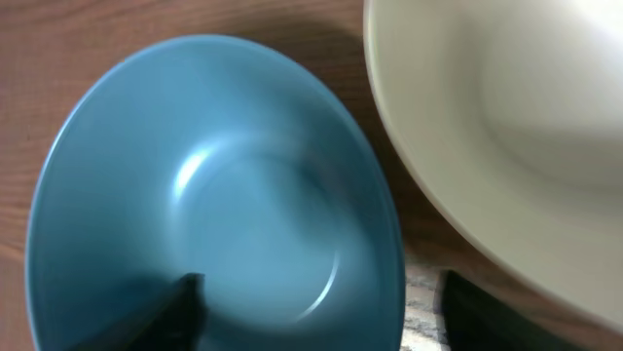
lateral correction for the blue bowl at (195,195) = Left.
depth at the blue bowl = 19.4 cm.
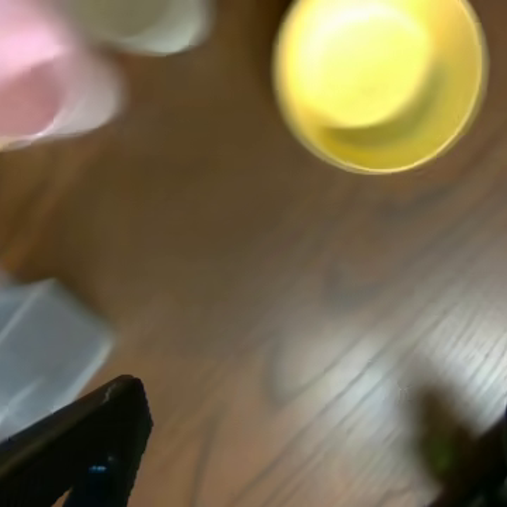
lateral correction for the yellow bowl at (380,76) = Right.
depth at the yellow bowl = 30.6 cm.
